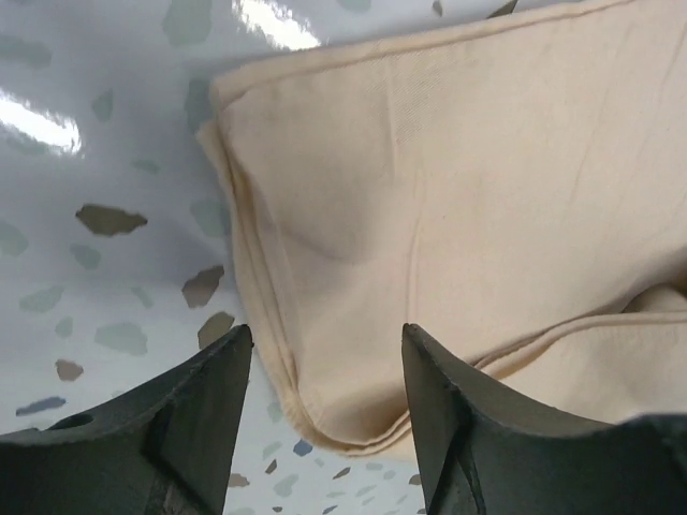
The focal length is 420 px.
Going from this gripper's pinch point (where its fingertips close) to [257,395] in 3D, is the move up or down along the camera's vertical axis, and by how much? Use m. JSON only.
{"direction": "down", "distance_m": 0.040}

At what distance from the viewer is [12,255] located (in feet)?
0.42

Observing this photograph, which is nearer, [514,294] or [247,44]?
[247,44]

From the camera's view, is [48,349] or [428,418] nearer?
[428,418]

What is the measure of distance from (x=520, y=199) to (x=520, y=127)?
3.5cm

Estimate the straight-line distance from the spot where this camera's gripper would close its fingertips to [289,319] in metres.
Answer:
0.03

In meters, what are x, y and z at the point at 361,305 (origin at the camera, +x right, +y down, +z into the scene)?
(0.005, 0.020, 0.187)

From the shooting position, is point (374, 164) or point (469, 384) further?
point (374, 164)

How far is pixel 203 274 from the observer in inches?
6.11

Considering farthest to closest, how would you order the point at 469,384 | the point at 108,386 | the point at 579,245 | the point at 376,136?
the point at 579,245 > the point at 108,386 > the point at 376,136 > the point at 469,384

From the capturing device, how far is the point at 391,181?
6.16 inches

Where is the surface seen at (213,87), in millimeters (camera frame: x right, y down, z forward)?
(-41, -51, 123)

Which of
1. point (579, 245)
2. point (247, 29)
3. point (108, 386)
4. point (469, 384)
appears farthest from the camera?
point (579, 245)

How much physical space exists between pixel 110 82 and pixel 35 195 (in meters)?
0.04

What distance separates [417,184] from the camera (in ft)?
0.53

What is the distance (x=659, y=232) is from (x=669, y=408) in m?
0.11

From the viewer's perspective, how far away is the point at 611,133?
0.19m

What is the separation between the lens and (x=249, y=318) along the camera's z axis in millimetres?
172

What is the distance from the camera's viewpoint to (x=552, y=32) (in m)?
0.15

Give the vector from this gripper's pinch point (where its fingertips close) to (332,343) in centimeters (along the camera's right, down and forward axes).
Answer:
(0.0, 1.4, 4.5)

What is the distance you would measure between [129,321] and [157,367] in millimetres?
26

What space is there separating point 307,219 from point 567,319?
193 mm

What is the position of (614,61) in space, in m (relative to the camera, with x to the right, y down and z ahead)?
(0.108, -0.081, 0.169)

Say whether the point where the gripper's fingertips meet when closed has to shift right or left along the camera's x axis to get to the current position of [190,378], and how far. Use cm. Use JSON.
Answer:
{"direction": "left", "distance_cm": 2.8}

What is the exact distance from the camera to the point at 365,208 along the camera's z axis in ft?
0.52

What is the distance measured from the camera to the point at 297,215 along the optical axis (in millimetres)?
150

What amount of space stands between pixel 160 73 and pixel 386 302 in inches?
4.94
